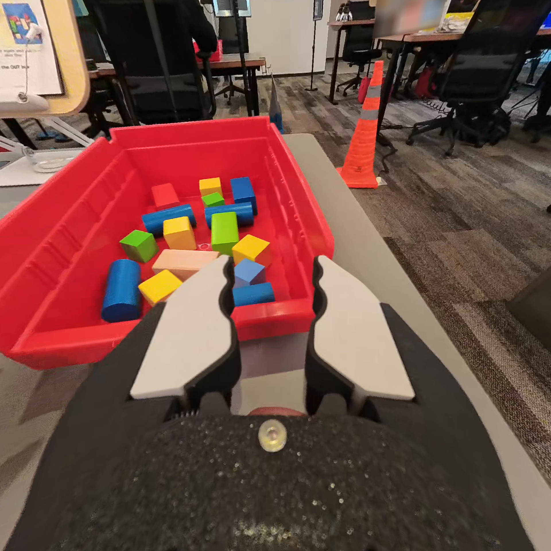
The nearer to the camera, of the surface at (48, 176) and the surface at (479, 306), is the surface at (48, 176).
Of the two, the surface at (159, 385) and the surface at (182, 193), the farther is the surface at (182, 193).
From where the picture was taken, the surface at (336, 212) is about 13.4 inches away.
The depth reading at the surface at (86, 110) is 89.1 inches.
